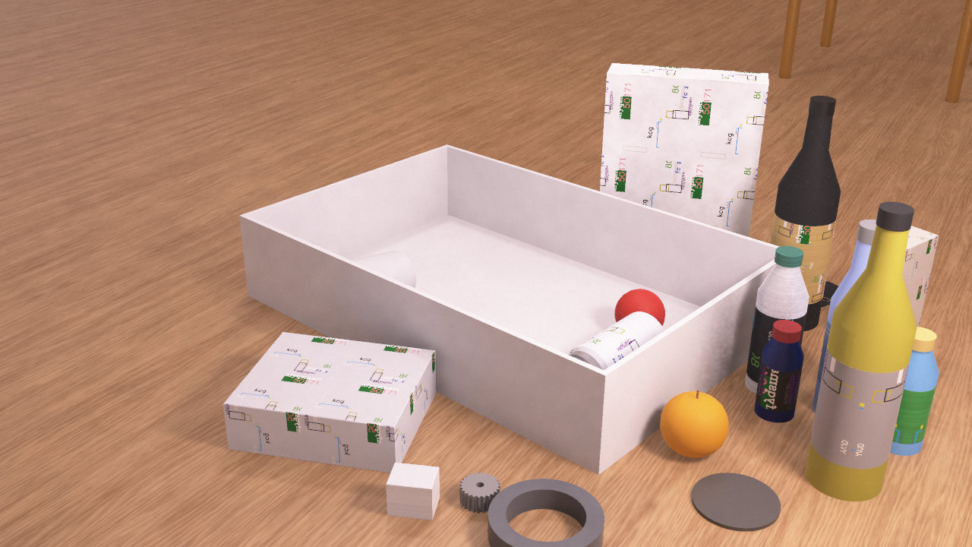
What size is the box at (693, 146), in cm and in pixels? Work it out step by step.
Physical span ~ 21.3 cm
Opposite edges: (603, 134), (758, 155)
Span in pixels = sqrt((758 - 603)**2 + (155 - 134)**2) = 156 px
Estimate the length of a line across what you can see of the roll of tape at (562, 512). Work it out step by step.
Physical span ~ 10.9 cm
Opposite edges: (487, 512), (603, 512)
Span in pixels = 603 - 487 = 116 px
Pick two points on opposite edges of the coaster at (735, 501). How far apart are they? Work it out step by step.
Physical span ~ 8.6 cm
Opposite edges: (692, 491), (779, 513)
Span in pixels = sqrt((779 - 692)**2 + (513 - 491)**2) = 90 px
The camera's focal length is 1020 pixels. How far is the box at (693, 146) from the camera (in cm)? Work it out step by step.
Distance from the camera = focal length * physical span / span in pixels = 1020 * 21.3 / 156 = 139.3 cm
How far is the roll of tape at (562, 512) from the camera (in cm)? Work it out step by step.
Distance from the camera = focal length * physical span / span in pixels = 1020 * 10.9 / 116 = 95.8 cm
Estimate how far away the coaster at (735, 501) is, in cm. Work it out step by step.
Distance from the camera = focal length * physical span / span in pixels = 1020 * 8.6 / 90 = 97.5 cm
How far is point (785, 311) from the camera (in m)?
1.140
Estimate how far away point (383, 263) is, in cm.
132.2
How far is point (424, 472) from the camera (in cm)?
99.5
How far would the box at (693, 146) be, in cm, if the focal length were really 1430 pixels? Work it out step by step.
Distance from the camera = focal length * physical span / span in pixels = 1430 * 21.3 / 156 = 195.2 cm
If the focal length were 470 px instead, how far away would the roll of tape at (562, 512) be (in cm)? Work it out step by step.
Distance from the camera = focal length * physical span / span in pixels = 470 * 10.9 / 116 = 44.2 cm
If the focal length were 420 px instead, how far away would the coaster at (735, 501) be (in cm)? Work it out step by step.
Distance from the camera = focal length * physical span / span in pixels = 420 * 8.6 / 90 = 40.1 cm
